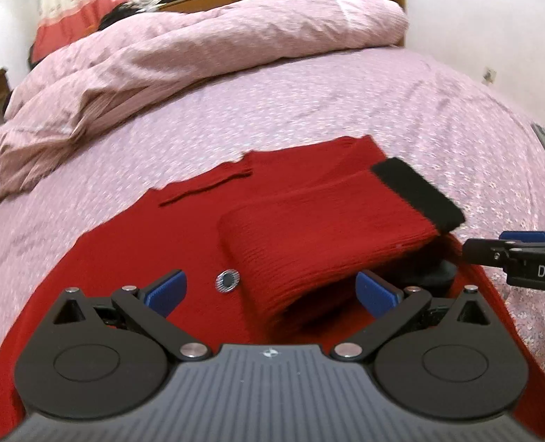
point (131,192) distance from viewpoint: 13.7 inches
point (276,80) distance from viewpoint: 20.3 inches
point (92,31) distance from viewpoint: 53.9 inches
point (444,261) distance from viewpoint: 7.1 inches
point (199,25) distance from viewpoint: 19.3 inches
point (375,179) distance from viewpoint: 9.2 inches
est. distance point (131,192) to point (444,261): 15.6 inches
